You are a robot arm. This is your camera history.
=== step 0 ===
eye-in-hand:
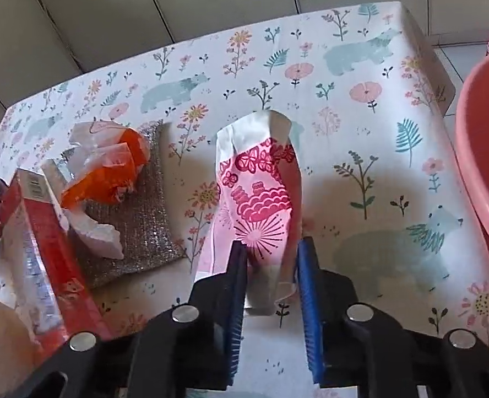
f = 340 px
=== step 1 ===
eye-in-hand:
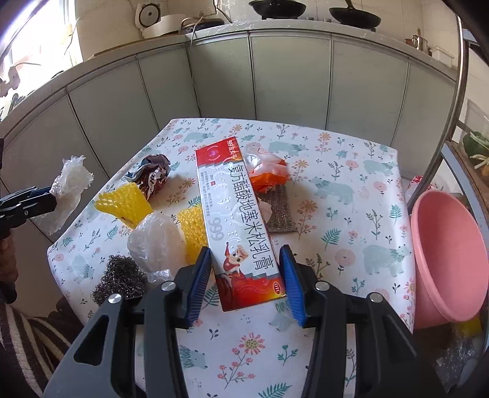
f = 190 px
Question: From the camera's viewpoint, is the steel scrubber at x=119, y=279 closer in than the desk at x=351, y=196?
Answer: Yes.

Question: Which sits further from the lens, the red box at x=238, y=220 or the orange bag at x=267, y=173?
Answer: The orange bag.

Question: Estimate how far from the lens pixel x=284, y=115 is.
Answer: ~94.6 centimeters.

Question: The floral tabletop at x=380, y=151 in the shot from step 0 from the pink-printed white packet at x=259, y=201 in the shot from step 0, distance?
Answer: ~9.7 centimeters.

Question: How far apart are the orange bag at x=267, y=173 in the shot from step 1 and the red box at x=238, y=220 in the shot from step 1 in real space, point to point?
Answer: ~9.9 centimeters.

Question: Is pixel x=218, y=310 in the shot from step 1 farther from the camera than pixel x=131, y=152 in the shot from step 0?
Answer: No.

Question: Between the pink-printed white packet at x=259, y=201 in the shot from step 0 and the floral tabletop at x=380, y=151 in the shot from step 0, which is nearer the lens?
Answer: The pink-printed white packet.

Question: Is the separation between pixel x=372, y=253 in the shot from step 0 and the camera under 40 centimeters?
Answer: Yes.

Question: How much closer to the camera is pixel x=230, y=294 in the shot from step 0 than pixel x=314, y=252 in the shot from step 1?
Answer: 9.2 centimeters.

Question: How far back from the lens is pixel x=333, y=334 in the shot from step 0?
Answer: ~7.6 centimeters.

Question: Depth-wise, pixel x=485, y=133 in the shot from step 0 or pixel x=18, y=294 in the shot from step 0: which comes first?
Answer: Pixel x=18, y=294 in the shot from step 0.

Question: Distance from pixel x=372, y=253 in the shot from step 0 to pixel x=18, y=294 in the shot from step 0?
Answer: ~19.2 centimeters.

